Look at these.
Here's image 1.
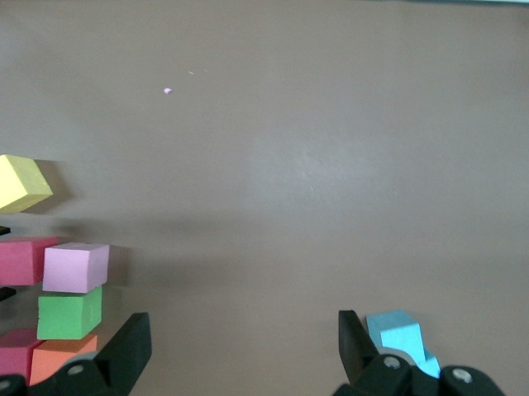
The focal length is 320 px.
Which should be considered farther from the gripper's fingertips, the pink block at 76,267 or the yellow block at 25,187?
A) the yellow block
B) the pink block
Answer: A
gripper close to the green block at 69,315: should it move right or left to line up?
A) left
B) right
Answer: A
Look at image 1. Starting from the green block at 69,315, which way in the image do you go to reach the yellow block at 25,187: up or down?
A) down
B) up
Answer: B
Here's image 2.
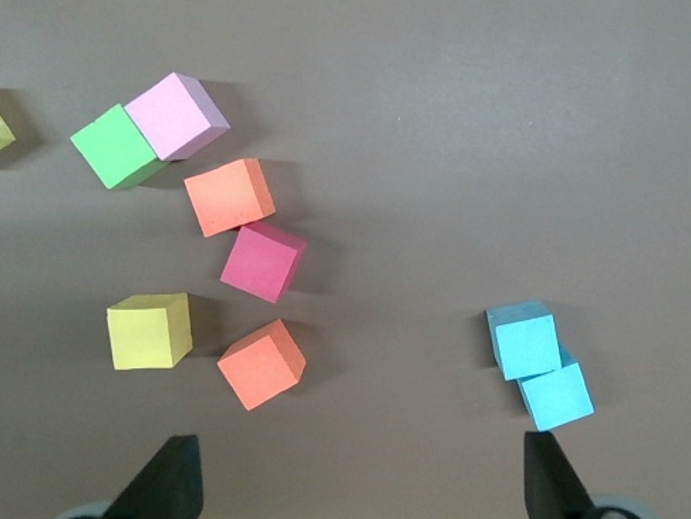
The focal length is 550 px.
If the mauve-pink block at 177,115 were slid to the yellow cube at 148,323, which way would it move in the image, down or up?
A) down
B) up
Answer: A
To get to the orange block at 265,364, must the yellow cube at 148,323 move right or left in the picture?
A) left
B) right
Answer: B
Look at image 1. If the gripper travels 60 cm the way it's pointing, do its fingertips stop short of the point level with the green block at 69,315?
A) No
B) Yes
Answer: A
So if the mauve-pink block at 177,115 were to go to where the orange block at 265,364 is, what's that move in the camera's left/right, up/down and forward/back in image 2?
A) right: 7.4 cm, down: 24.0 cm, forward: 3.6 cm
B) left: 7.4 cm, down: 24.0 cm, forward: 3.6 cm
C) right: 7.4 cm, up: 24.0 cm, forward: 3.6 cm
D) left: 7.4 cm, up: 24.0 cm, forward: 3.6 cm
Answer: A
